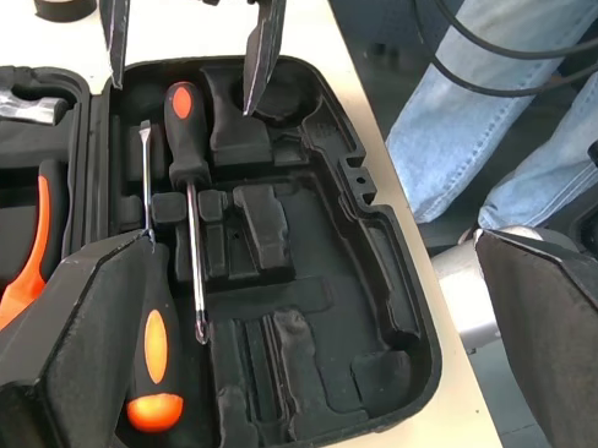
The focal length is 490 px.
Q1. From this vantage point, how far off is the spot at pixel (422, 163) (cm)? Number only.
A1. 91.5

Q2. Check which of the spot at pixel (119, 241) and the spot at pixel (280, 340) is farther from the camera.
A2. spot at pixel (280, 340)

Q3. the camera and the spot at pixel (161, 404) less than 10 cm apart?
A3. No

Q4. Is distance camera to the spot at pixel (344, 125) smaller than 22 cm?
A4. No

Q5. How far do you reckon the spot at pixel (242, 89) is from the spot at pixel (103, 220) (cm)? Number only.
A5. 13.7

Q6. how far away is the spot at pixel (242, 89) from the camera in this shot
Measure in cm. Number only.
A6. 31.7

